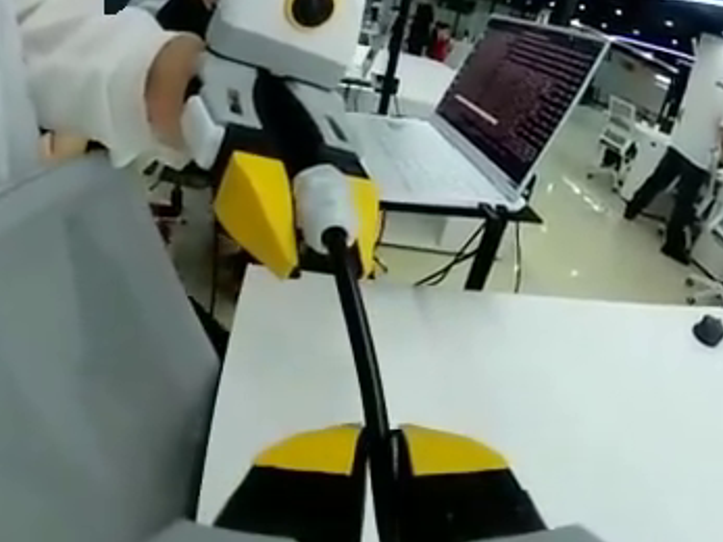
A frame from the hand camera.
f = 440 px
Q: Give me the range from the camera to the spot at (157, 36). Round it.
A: 24 cm
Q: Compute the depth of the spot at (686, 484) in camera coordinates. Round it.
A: 36 cm
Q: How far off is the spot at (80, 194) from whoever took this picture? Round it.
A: 26 cm
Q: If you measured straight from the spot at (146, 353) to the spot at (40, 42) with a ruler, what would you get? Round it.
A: 26 cm
